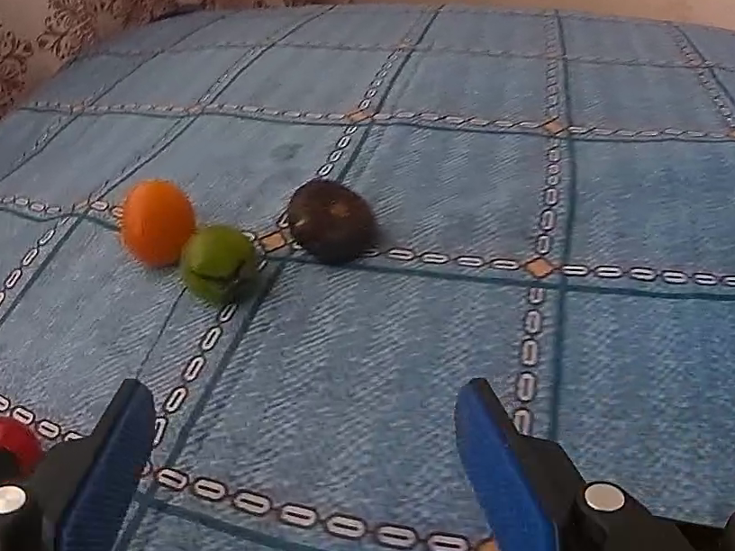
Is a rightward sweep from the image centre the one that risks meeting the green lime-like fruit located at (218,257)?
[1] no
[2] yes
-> 1
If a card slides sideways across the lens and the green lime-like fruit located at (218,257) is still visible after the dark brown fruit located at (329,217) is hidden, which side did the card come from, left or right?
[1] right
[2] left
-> 1
